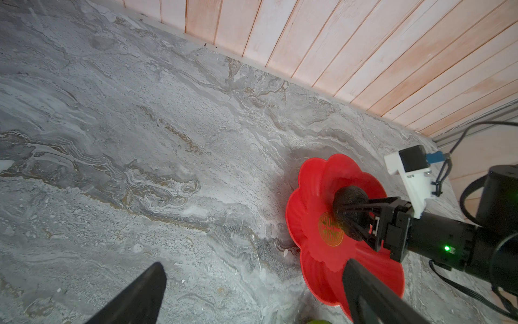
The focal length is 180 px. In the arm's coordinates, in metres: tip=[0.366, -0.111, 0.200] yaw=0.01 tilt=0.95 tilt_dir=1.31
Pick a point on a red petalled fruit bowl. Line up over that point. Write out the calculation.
Red petalled fruit bowl: at (314, 182)
Spot straight below the gripper: (203, 263)
Offset right in the picture ≈ 0.191 m
Offset up in the picture ≈ 0.128 m
Picture right, in the arm's axes = (cos(yaw), sin(yaw)) = (cos(0.01), sin(0.01)) = (1.000, 0.010)
Picture up, in the arm's axes = (-sin(yaw), cos(yaw)) = (-0.010, 1.000)
Move = offset right × picture right + offset up × picture up = 0.191 × (1.000, 0.010) + 0.128 × (-0.010, 1.000) = (0.190, 0.130) m
New position = tip + move = (0.366, -0.111) + (0.190, 0.130) = (0.556, 0.019) m
Length of the move = √(0.190² + 0.130²) = 0.230 m
Already lined up (within 0.02 m)? 0.230 ≥ 0.02, so no
